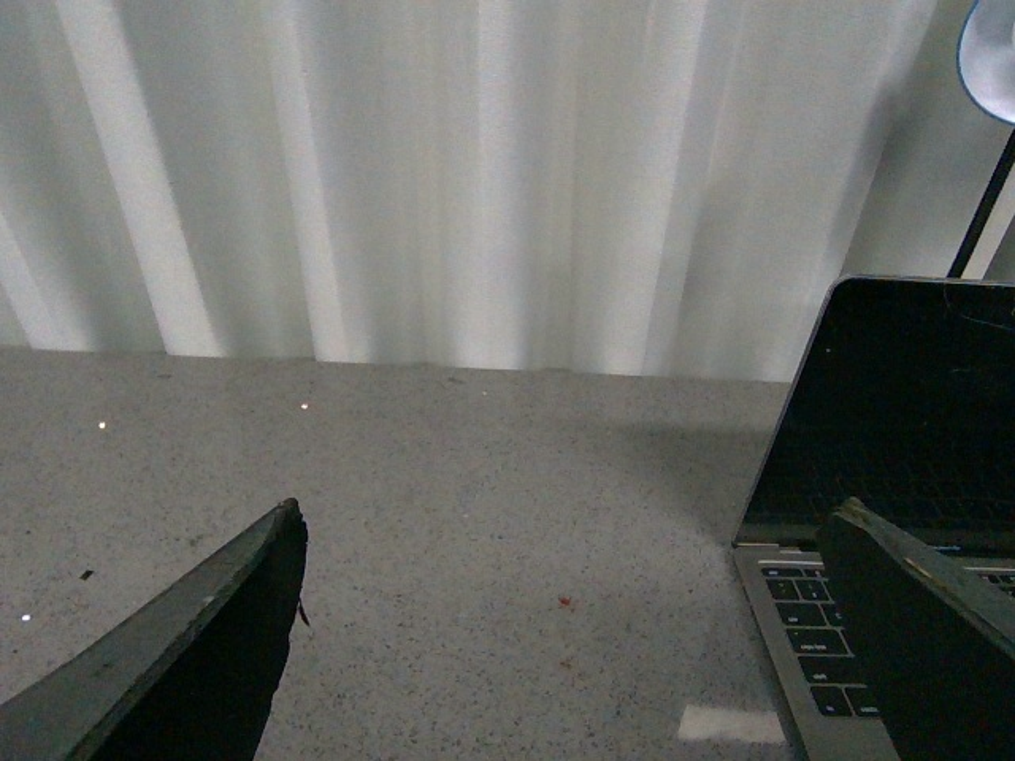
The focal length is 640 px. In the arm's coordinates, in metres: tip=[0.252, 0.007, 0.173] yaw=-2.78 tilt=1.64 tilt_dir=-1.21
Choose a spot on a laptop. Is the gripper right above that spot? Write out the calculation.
Laptop: pixel (888, 430)
Going straight down, the gripper lands: below the image
Error right in the image: about 0.218 m
Error up in the image: about 0.235 m
Image right, in the arm's axes = (cos(yaw), sin(yaw)) = (cos(-2.78), sin(-2.78)) = (-0.935, -0.354)
Image up, in the arm's axes = (-sin(yaw), cos(yaw)) = (0.354, -0.935)
Move = error right * image right + error up * image up = 0.218 * (-0.935, -0.354) + 0.235 * (0.354, -0.935) = (-0.121, -0.297) m
Target = tip + move = (0.252, 0.007) + (-0.121, -0.297) = (0.131, -0.290) m
Distance to move = sqrt((-0.121)^2 + (-0.297)^2) = 0.321 m
Lined up (within 0.02 m)? 0.321 >= 0.02, so no
